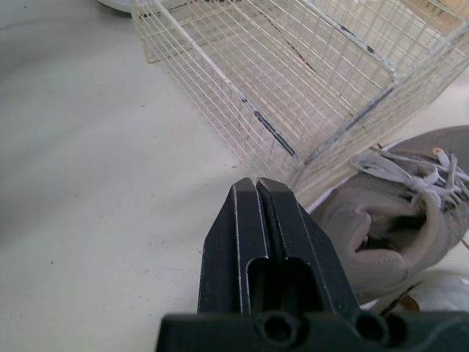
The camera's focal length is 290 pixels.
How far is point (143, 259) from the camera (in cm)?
21.2
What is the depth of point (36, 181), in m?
0.237
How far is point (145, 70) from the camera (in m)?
0.300
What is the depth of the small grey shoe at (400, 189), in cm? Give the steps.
Real size ≈ 9.1 cm
Edge pixels: (378, 149), (439, 260)
Apparent size = √((439 − 378)² + (260 − 149)²) = 127 px
Depth = focal length × real size ÷ apparent size = 290 × 9.1 ÷ 127 = 20.8 cm
